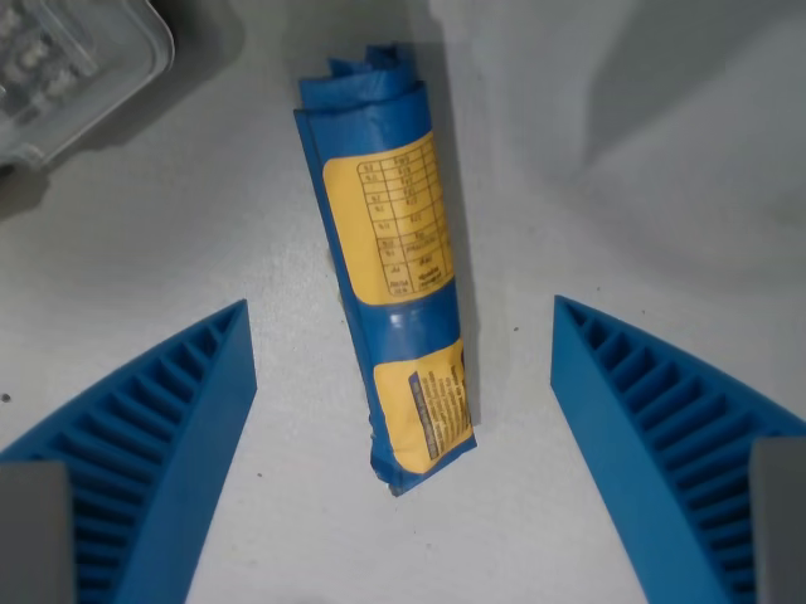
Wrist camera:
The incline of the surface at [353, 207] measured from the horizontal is 20°.
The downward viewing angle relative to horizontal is 64°.
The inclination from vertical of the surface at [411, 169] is 66°.
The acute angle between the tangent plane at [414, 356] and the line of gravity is 87°.
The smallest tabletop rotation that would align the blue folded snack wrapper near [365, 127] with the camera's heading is 7°.
